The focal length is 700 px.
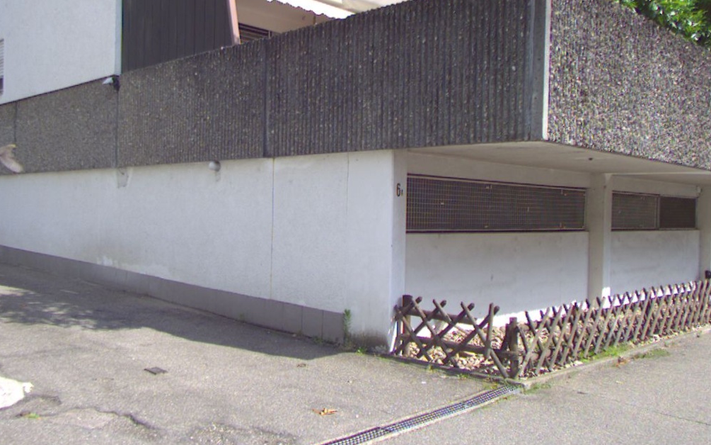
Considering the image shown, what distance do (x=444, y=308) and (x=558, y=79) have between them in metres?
2.88

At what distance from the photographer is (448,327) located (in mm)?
7885

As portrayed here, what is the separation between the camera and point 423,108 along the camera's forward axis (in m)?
6.52

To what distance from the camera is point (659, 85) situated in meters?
7.51

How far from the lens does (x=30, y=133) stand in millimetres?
11866

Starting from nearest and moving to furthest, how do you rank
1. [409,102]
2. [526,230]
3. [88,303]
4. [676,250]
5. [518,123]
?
[518,123] → [409,102] → [88,303] → [526,230] → [676,250]

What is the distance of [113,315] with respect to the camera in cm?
789

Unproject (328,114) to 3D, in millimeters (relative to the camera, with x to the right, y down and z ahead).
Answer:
(-290, -1063, 7253)

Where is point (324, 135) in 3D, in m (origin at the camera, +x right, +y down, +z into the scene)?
(-0.34, -0.86, 7.28)

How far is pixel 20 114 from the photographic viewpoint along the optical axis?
12.2m

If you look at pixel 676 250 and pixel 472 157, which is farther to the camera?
pixel 676 250

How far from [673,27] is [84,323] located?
6.82 metres

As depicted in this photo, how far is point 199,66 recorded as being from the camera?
865cm

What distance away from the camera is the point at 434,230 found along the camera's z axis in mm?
7751

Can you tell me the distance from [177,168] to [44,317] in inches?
104

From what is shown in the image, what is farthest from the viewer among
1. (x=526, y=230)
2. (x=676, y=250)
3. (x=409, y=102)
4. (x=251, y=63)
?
(x=676, y=250)

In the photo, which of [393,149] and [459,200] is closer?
[393,149]

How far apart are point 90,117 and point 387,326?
620cm

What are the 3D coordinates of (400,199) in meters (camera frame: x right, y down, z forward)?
(0.41, -0.21, 6.95)

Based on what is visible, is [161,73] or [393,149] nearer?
[393,149]

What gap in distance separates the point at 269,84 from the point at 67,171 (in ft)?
16.6

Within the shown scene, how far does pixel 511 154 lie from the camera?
7852 mm

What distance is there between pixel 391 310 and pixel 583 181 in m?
4.79
